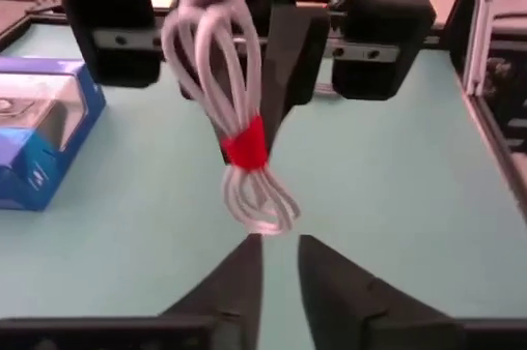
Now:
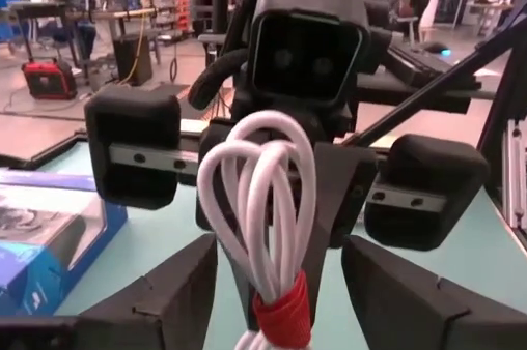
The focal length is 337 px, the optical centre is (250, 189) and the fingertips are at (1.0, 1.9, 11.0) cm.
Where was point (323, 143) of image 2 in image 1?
[283, 5]
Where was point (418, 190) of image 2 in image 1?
[373, 42]
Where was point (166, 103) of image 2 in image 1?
out of view
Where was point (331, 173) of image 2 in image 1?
[287, 32]
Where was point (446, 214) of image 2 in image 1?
[399, 64]
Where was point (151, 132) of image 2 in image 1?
[126, 12]
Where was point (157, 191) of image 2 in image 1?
[142, 70]
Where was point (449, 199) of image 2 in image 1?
[401, 48]
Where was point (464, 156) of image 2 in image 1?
[410, 3]
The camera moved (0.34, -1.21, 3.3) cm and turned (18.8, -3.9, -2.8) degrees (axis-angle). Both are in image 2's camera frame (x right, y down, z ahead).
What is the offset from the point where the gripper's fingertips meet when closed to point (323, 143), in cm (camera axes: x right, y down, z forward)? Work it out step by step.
Match in image 1: (283, 5)
Lens distortion: too large to triangulate
Depth ≈ 15.5 cm
Right of the camera = (x − centre x) × depth ÷ focal length = (323 − 250) × 15.5 ÷ 337 = 3.4 cm
Down from the camera = (y − centre y) × depth ÷ focal length = (143 − 189) × 15.5 ÷ 337 = -2.1 cm
Offset = (right, down, depth) − fingertips = (3.4, -2.1, 15.5) − (1.0, 1.9, 11.0) = (2.4, -4.0, 4.5) cm
Between the fingers? no
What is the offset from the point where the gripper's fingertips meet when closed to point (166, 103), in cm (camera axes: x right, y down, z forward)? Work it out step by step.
Match in image 1: out of view, so can't triangulate
Depth ≈ 14.1 cm
Right of the camera = (x − centre x) × depth ÷ focal length = (166 − 250) × 14.1 ÷ 337 = -3.5 cm
Down from the camera = (y − centre y) × depth ÷ focal length = (103 − 189) × 14.1 ÷ 337 = -3.6 cm
Offset = (right, down, depth) − fingertips = (-3.5, -3.6, 14.1) − (1.0, 1.9, 11.0) = (-4.5, -5.5, 3.1) cm
Between the fingers? no
